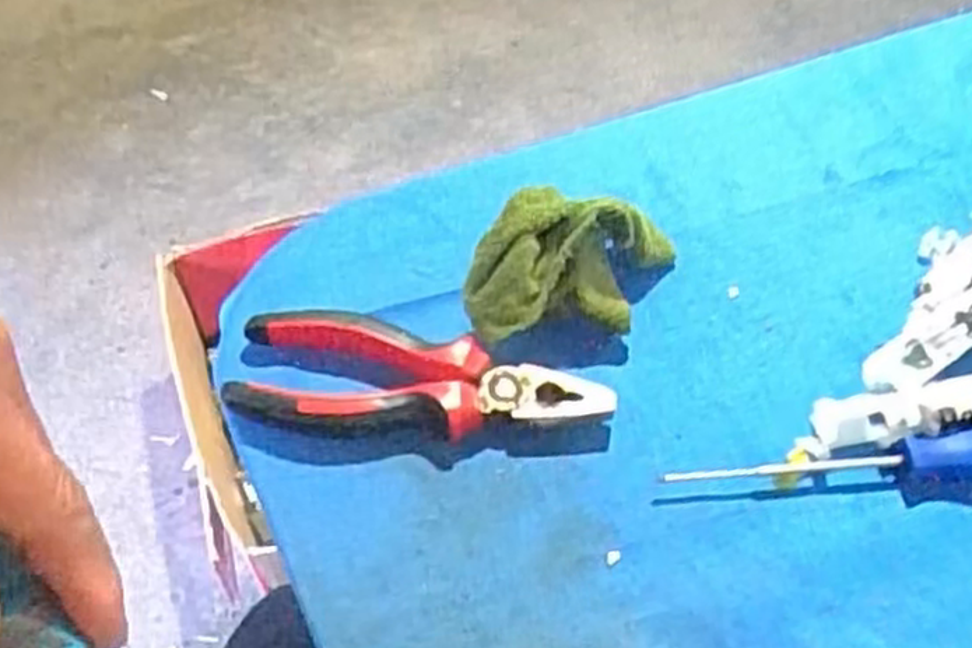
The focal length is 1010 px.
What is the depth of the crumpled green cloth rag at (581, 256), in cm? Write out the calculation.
Edges: (469, 264), (674, 264)
Physical size across the line of sight ≈ 9.1 cm
Size in the image = 674 - 469 = 205 px
Distance = focal length * physical size / size in the image = 1010 * 9.1 / 205 = 44.8 cm
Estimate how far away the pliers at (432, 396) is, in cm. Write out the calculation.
Edges: (225, 384), (614, 413)
Physical size across the line of sight ≈ 16.6 cm
Size in the image = sqrt((614 - 225)^2 + (413 - 384)^2) = 390 px
Distance = focal length * physical size / size in the image = 1010 * 16.6 / 390 = 43.0 cm
